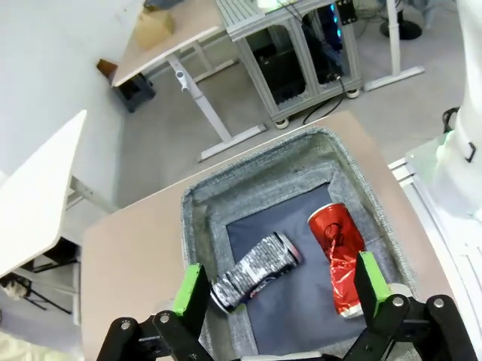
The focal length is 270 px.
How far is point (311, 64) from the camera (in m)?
1.324
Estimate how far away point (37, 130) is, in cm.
148.0
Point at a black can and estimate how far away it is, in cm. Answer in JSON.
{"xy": [255, 270], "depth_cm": 32.0}
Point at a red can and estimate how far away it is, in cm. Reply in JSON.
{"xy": [340, 256], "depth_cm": 26.7}
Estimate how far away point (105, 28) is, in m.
2.237
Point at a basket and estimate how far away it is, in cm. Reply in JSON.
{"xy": [197, 226], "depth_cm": 37.1}
